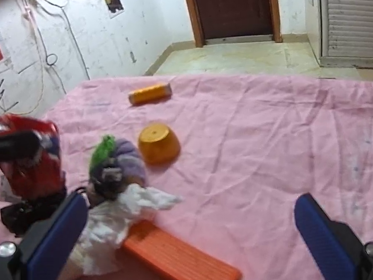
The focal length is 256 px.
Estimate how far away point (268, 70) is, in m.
1.935
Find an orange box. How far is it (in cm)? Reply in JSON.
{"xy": [181, 264], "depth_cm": 13.1}
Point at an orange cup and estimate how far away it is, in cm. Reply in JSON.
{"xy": [158, 143], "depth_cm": 23.2}
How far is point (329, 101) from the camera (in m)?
0.245
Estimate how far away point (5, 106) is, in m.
0.925
